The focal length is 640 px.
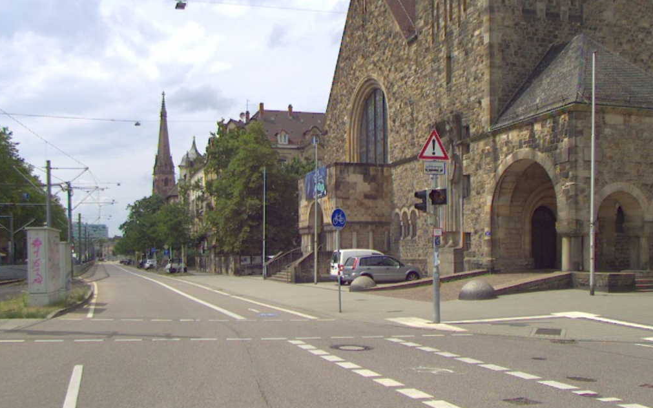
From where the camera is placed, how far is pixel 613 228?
1244 inches

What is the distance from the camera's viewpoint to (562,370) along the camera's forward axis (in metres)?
8.68

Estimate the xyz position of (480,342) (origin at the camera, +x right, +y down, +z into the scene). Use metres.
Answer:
(2.80, 2.42, 11.66)

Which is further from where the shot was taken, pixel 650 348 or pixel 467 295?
pixel 467 295

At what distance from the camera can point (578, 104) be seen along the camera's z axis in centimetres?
2459

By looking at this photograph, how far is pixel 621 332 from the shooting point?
13554 mm

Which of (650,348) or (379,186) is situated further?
(379,186)

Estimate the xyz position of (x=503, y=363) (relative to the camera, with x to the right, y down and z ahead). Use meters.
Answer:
(2.52, 2.19, 9.15)

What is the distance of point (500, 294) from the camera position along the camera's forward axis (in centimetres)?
2155

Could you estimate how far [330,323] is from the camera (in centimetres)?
1473

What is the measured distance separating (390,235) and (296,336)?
1078 inches

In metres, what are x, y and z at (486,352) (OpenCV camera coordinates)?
(2.57, 2.31, 10.36)

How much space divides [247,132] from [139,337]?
4397 cm

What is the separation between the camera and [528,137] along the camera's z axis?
2733cm

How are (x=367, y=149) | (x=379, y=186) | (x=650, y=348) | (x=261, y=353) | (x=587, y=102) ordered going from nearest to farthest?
1. (x=261, y=353)
2. (x=650, y=348)
3. (x=587, y=102)
4. (x=379, y=186)
5. (x=367, y=149)

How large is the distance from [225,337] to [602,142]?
18.5 m

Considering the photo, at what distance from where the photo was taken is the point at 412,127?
3686cm

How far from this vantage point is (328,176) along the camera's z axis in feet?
129

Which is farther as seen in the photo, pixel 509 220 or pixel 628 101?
pixel 509 220

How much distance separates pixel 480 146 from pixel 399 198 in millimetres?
8850

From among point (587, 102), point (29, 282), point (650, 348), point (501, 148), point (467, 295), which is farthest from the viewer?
point (501, 148)

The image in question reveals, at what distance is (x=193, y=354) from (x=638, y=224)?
2176 centimetres

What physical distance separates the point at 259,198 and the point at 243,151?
400 centimetres
